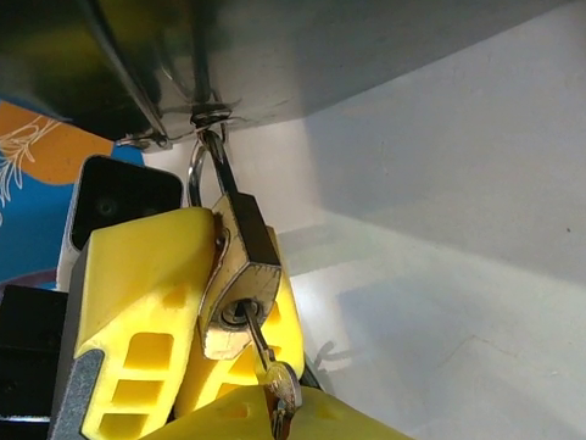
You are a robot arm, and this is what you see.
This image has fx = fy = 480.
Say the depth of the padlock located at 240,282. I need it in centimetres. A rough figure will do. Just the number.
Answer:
10
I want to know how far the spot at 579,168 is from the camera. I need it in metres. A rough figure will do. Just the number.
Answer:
0.09
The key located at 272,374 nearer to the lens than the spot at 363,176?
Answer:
Yes.
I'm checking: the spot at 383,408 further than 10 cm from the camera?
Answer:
Yes.
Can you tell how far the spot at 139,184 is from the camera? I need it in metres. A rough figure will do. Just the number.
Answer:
0.20
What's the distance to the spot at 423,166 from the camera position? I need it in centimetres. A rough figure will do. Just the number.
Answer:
14
